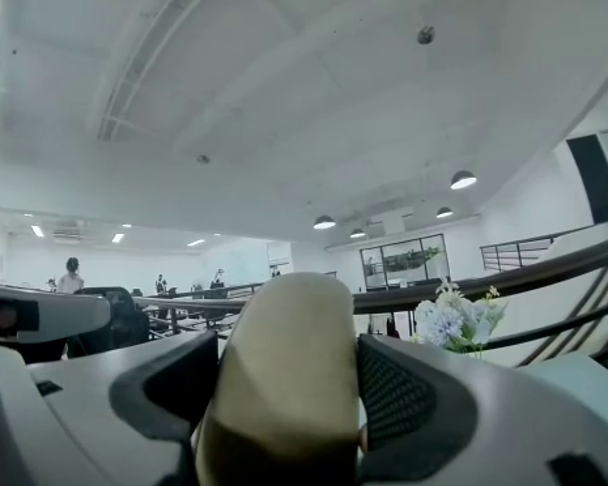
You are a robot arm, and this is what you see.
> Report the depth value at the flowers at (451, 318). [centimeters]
26.9cm
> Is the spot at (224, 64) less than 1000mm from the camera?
no
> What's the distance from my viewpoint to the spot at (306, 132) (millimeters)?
3138mm
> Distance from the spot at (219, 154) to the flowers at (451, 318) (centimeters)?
390.6cm
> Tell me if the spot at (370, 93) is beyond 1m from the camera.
yes
